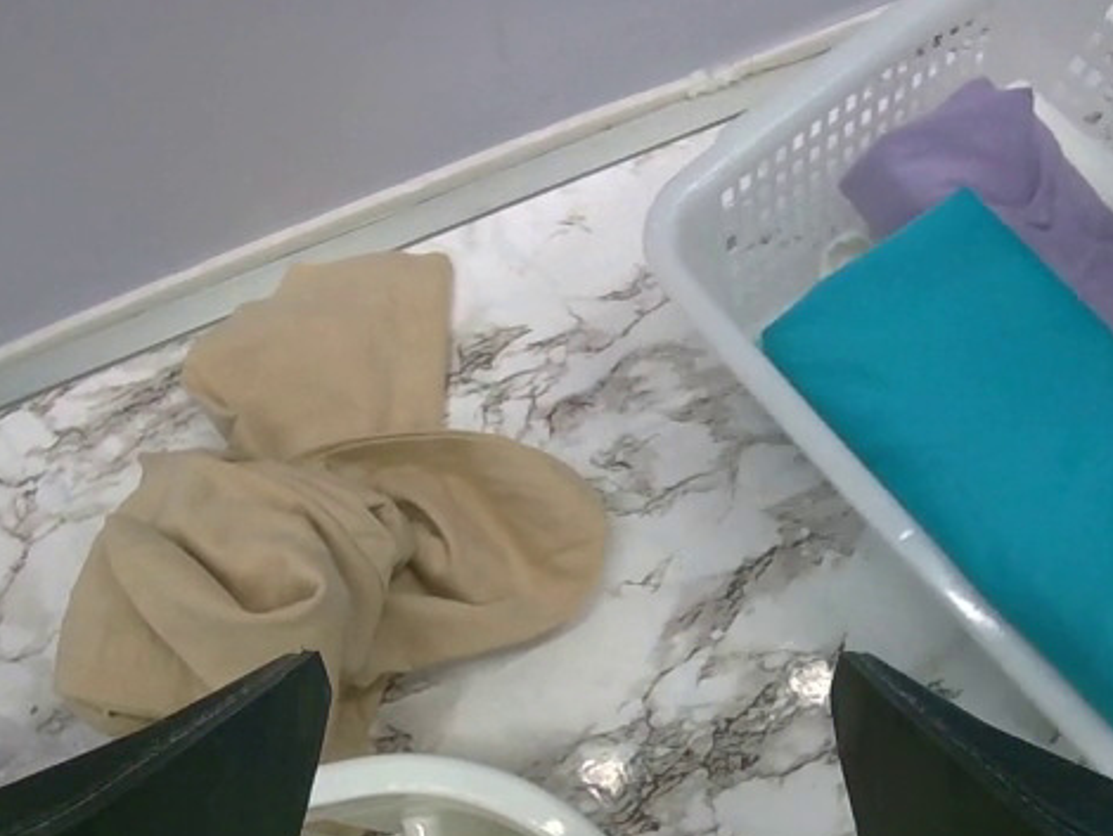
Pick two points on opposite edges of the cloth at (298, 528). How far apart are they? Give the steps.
Physical span: about 19.3 cm
Endpoints: (58, 682), (451, 432)
Span in pixels = sqrt((451 - 58)^2 + (682 - 432)^2) = 466 px
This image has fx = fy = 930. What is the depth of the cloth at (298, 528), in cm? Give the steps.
Depth = focal length * physical span / span in pixels = 930 * 19.3 / 466 = 38.5 cm
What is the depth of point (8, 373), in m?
0.497
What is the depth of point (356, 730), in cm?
41.6
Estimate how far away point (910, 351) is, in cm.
36.0
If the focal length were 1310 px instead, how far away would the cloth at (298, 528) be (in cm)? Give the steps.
Depth = focal length * physical span / span in pixels = 1310 * 19.3 / 466 = 54.3 cm
